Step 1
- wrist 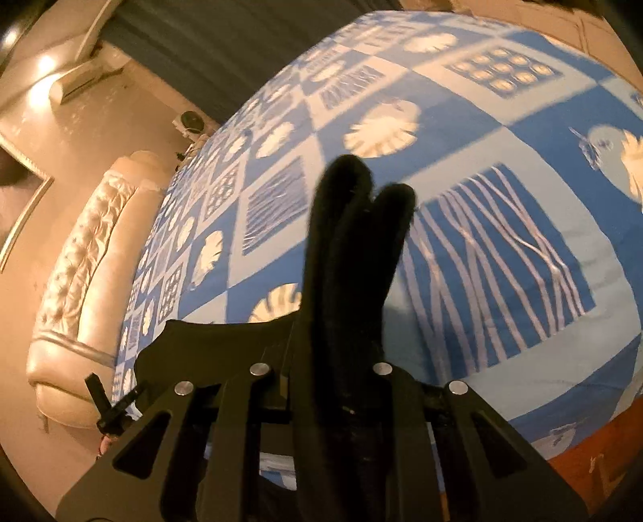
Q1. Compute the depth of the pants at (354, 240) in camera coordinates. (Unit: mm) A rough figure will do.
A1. 114 mm.

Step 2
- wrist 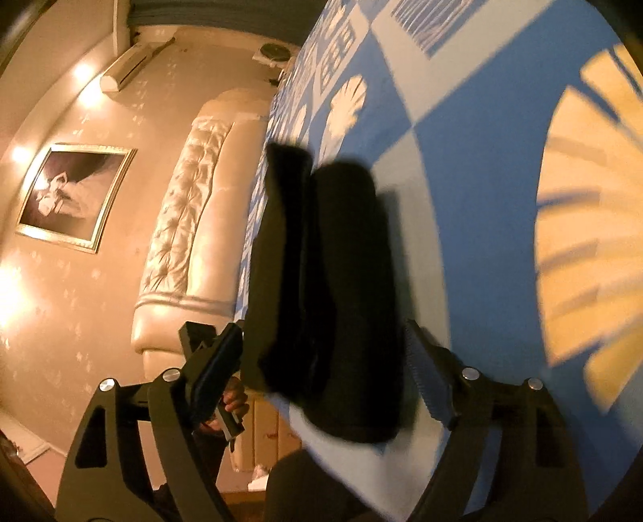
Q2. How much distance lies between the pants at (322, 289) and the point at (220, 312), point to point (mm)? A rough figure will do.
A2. 1080 mm.

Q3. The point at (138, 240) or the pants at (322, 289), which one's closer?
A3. The pants at (322, 289).

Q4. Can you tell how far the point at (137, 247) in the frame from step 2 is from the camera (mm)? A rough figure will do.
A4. 1276 mm.

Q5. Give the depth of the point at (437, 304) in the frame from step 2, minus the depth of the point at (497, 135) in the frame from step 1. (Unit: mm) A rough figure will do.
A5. -85 mm.

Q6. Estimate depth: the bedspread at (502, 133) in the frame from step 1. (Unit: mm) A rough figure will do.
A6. 188 mm.

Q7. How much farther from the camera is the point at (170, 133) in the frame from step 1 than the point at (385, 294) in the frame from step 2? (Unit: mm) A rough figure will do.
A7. 1928 mm.

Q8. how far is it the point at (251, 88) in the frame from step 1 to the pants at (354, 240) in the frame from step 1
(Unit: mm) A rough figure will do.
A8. 3064 mm.

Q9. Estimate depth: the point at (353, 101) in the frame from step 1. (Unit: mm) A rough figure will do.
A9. 406 mm.

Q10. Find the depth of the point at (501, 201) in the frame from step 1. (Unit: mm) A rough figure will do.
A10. 171 mm.

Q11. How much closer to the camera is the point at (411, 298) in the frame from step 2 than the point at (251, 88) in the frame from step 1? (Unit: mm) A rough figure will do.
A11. 2169 mm.

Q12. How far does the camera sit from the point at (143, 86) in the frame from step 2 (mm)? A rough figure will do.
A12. 1516 mm.

